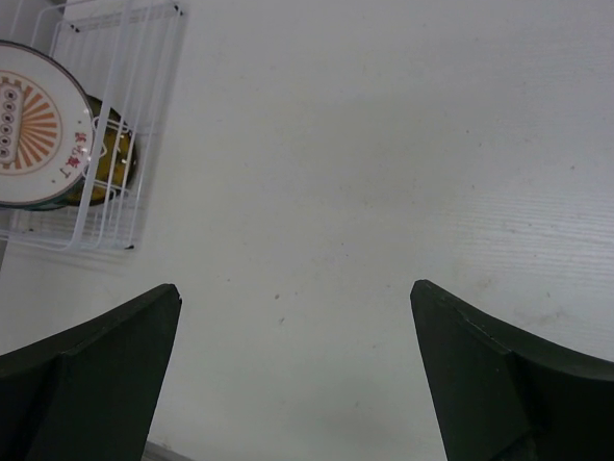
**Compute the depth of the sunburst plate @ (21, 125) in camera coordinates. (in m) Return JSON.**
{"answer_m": 0.477}

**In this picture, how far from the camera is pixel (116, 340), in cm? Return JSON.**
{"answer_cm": 10.2}

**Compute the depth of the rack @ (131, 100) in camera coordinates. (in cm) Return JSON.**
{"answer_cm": 62.9}

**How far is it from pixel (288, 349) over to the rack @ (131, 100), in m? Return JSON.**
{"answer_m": 0.449}

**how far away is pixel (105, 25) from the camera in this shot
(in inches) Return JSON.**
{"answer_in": 27.1}

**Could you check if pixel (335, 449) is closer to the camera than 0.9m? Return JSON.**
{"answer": true}

